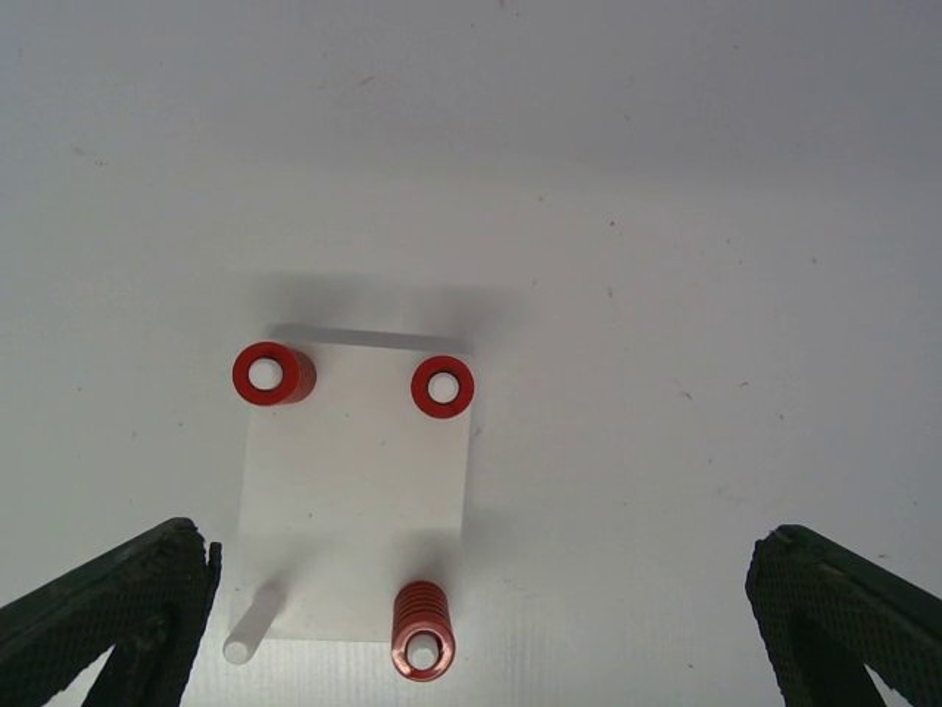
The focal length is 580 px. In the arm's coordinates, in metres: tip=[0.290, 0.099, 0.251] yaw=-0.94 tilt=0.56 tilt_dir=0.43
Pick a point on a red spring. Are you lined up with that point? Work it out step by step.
Red spring: at (423, 639)
Going straight down, the gripper lands at: (424, 451)
Gap right in the picture ≈ -0.003 m
Gap up in the picture ≈ -0.080 m
Picture right, in the arm's axes = (cos(yaw), sin(yaw)) = (cos(-0.94), sin(-0.94)) = (0.590, -0.808)
Picture up, in the arm's axes = (-sin(yaw), cos(yaw)) = (0.808, 0.590)
Move = gap right · picture right + gap up · picture up = -0.003 · (0.590, -0.808) + (-0.080) · (0.808, 0.590) = (-0.066, -0.045) m
Target = tip + move = (0.290, 0.099) + (-0.066, -0.045) = (0.224, 0.054) m
Length of the move = √((-0.066)² + (-0.045)²) = 0.080 m
Lined up (within 0.02 m)? 0.080 ≥ 0.02, so no
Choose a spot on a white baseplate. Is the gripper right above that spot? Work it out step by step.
White baseplate: at (355, 477)
Going straight down, the gripper lands at: (424, 451)
Gap right in the picture ≈ -0.037 m
Gap up in the picture ≈ -0.014 m
Picture right, in the arm's axes = (cos(yaw), sin(yaw)) = (cos(-0.94), sin(-0.94)) = (0.590, -0.808)
Picture up, in the arm's axes = (-sin(yaw), cos(yaw)) = (0.808, 0.590)
Move = gap right · picture right + gap up · picture up = -0.037 · (0.590, -0.808) + (-0.014) · (0.808, 0.590) = (-0.033, 0.022) m
Target = tip + move = (0.290, 0.099) + (-0.033, 0.022) = (0.257, 0.121) m
Length of the move = √((-0.033)² + 0.022²) = 0.040 m
Lined up (within 0.02 m)? 0.040 ≥ 0.02, so no
